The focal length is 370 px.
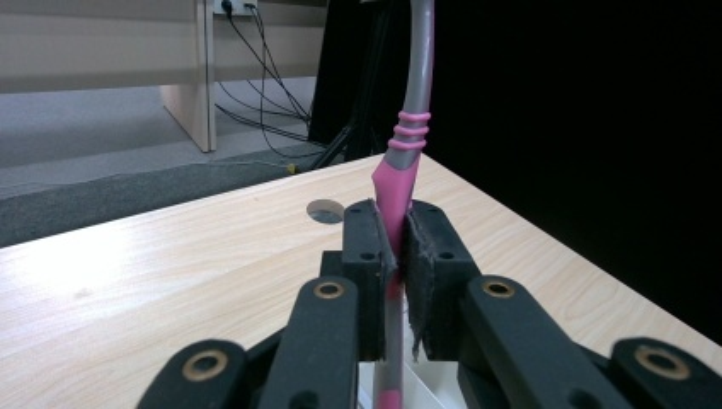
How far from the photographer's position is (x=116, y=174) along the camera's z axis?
56.02 inches

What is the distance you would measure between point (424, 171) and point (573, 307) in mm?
273

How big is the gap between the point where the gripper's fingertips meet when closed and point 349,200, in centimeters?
37.1

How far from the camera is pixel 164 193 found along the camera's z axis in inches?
54.47

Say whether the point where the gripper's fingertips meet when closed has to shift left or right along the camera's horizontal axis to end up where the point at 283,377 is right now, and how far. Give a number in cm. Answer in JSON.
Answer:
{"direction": "left", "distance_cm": 2.1}

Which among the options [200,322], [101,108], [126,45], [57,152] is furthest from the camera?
[101,108]

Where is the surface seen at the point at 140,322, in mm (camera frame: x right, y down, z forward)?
(-172, 94, 288)

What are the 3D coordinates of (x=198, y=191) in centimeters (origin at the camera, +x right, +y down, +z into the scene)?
(-62.7, -4.6, 143.4)

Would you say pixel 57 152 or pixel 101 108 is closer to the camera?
pixel 57 152

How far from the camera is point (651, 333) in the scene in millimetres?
394

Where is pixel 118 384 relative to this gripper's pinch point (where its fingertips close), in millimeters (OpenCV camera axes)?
(-175, 117, 137)

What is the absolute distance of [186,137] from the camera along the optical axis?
1.757m

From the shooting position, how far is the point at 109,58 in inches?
48.60

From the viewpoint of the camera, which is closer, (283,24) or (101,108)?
(283,24)

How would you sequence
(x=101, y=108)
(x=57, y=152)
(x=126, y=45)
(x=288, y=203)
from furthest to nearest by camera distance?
(x=101, y=108) > (x=57, y=152) > (x=126, y=45) > (x=288, y=203)

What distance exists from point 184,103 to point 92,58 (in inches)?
17.40

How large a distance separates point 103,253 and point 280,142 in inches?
60.26

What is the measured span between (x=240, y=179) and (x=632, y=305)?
4.624 ft

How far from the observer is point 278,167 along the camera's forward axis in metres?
1.638

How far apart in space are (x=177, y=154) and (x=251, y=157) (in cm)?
32.0

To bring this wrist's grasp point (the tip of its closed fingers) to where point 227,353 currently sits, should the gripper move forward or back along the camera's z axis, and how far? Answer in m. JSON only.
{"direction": "back", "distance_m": 0.054}

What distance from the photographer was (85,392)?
9.52 inches

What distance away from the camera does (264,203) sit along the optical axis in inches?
17.40

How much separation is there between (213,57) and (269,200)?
3.960ft

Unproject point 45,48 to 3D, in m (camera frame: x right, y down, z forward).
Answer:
(-0.969, -0.478, 1.128)

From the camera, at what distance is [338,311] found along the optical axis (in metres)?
0.064
